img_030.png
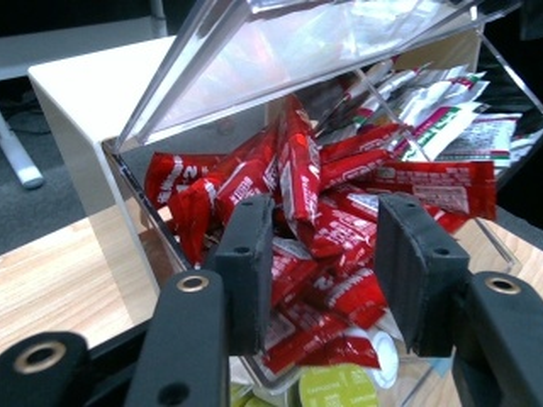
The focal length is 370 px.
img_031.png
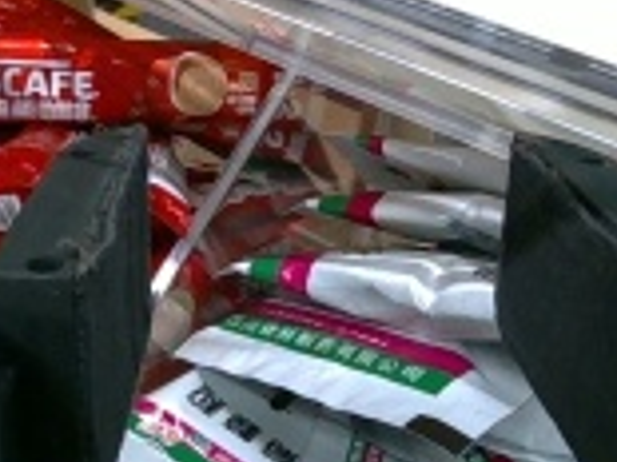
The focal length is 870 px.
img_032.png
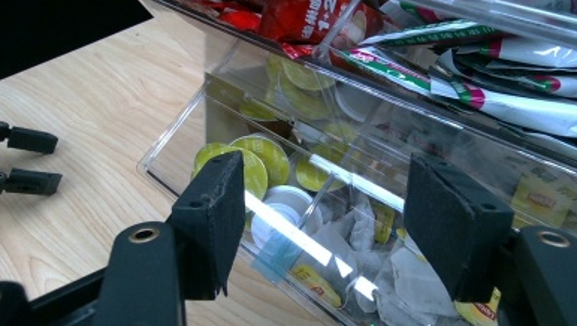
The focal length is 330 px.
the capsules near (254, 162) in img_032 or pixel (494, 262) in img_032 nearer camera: pixel (494, 262) in img_032
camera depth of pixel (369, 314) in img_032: 188 millimetres
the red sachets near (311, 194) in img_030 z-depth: 122 millimetres
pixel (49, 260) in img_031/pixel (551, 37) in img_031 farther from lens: pixel (551, 37) in img_031
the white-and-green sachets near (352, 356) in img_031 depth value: 164 millimetres
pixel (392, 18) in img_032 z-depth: 141 millimetres
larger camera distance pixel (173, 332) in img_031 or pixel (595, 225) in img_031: pixel (173, 332) in img_031
